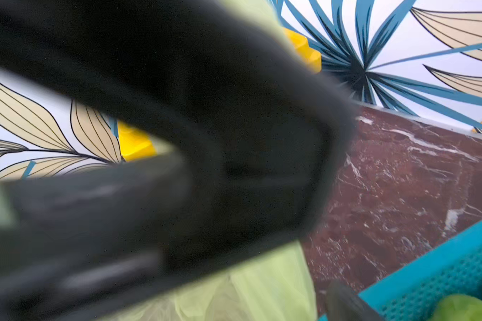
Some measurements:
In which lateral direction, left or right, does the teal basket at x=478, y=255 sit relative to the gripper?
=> I'm going with right.
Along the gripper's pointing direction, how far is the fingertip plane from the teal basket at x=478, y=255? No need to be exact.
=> Roughly 10 cm.
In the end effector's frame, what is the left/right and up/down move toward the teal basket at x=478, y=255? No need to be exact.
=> Shift 26 cm to the right and 9 cm down.
